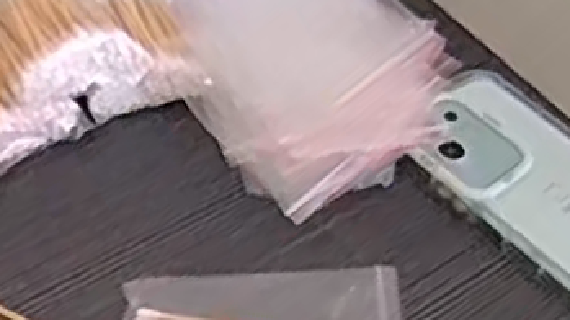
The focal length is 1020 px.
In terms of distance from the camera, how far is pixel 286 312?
0.454 metres

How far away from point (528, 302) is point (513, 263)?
1.9 centimetres

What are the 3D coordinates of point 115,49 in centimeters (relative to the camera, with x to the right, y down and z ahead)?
(-8.1, -5.3, 49.3)

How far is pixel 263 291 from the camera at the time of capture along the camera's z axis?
458mm

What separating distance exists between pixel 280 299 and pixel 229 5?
0.157m

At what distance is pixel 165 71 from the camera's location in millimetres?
514

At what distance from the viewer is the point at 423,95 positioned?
52.2cm

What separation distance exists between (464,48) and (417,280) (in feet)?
0.505

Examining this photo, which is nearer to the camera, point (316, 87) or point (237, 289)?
point (237, 289)

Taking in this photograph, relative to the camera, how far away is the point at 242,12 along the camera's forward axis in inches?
20.54

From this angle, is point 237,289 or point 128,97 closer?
point 237,289

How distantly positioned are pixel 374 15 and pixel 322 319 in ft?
0.599

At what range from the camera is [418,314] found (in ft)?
1.613

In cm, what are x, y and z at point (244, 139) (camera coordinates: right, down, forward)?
(-2.0, -1.0, 49.7)

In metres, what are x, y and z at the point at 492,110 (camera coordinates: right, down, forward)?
(0.107, -0.026, 0.524)

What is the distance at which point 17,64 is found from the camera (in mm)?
483

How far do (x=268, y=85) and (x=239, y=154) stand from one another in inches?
1.52

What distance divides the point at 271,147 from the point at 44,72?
0.367 ft

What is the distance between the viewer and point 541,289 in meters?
0.468

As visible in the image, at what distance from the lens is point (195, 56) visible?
0.515 meters
